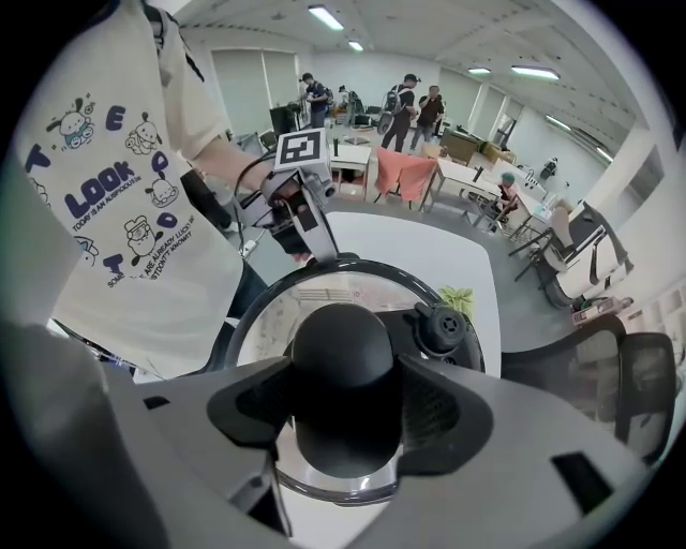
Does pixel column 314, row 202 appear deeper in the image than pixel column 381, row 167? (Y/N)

N

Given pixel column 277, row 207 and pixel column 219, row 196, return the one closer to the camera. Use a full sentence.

Between pixel column 277, row 207 and pixel column 219, row 196, the one more in the foreground is pixel column 277, row 207.

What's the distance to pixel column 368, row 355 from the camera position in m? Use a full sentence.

Measured from the camera, pixel column 368, row 355 is 0.1 m away.

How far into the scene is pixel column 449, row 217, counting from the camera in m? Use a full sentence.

Measured from the camera, pixel column 449, row 217 is 1.7 m away.

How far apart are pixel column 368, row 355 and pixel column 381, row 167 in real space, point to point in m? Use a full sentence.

From pixel column 368, row 355 to pixel column 381, row 167 it is 2.1 m.

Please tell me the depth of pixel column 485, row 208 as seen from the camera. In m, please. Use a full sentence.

From the viewpoint of this photo, pixel column 485, row 208 is 1.5 m away.

